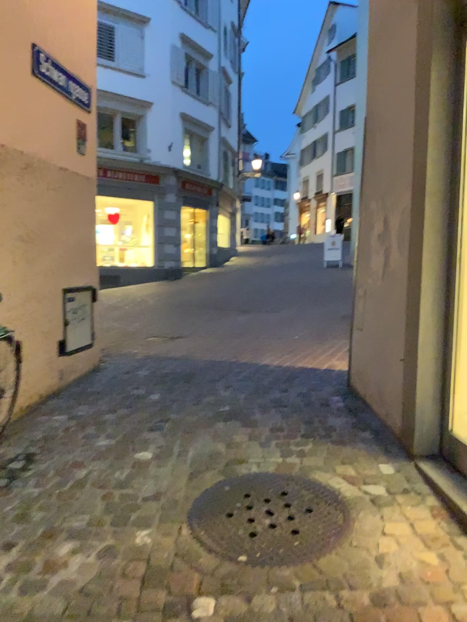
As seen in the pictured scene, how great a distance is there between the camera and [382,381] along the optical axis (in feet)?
10.4

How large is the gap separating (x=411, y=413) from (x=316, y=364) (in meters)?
1.82

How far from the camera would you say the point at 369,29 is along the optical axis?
3066 millimetres

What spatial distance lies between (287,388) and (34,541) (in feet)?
7.46

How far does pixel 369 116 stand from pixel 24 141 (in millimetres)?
2244

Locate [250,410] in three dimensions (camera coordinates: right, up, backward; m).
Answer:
(0.12, -0.71, -3.47)

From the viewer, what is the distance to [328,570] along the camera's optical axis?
185 centimetres

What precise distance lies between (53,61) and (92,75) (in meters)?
0.94

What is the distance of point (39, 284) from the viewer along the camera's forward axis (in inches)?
146

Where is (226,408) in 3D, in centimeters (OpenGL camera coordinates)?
(-4, -71, -354)

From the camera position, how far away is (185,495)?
7.95 feet

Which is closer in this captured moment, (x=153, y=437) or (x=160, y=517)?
(x=160, y=517)

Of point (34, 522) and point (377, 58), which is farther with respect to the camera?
point (377, 58)

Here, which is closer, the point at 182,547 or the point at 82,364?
the point at 182,547

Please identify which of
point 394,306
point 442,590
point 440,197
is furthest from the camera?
point 394,306

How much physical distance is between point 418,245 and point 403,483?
1.16m

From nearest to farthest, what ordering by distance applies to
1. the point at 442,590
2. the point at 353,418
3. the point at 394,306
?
1. the point at 442,590
2. the point at 394,306
3. the point at 353,418

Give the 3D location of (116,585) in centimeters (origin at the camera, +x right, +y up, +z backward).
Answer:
(-40, -98, -181)

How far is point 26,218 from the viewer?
11.5 feet

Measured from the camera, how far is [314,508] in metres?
2.29

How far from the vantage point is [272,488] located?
8.13ft

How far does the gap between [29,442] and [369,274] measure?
7.50ft

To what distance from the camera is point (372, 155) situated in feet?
10.4
